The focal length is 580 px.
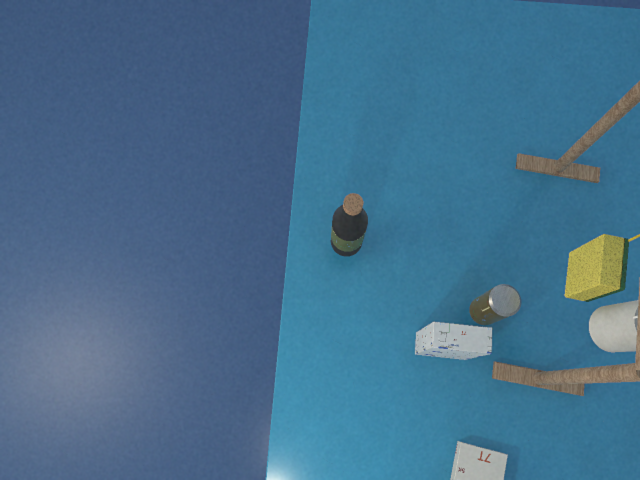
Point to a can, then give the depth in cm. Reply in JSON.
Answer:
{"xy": [495, 304], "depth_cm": 93.5}

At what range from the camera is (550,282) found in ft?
3.546

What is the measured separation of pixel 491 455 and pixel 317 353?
0.341 meters

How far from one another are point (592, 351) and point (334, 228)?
1.722 ft

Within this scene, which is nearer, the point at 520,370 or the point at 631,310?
the point at 631,310

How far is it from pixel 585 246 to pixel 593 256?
3.7 centimetres

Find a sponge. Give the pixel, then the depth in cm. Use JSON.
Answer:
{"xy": [597, 268], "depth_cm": 79.1}

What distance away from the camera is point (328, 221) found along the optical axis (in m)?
1.110

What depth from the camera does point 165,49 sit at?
1.893 meters

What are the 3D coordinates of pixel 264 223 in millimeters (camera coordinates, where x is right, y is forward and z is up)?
(-167, 1743, 50)

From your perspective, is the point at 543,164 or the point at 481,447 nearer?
the point at 481,447

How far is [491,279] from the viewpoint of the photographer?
1082mm

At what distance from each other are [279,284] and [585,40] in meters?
0.993

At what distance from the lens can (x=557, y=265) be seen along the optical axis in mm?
1089

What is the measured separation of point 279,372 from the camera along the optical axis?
3.406 ft

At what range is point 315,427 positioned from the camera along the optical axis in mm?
1014

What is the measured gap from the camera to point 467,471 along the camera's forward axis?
97.2 cm

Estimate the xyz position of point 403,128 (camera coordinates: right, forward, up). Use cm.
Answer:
(16.7, 116.0, 22.3)

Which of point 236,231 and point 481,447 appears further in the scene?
point 236,231
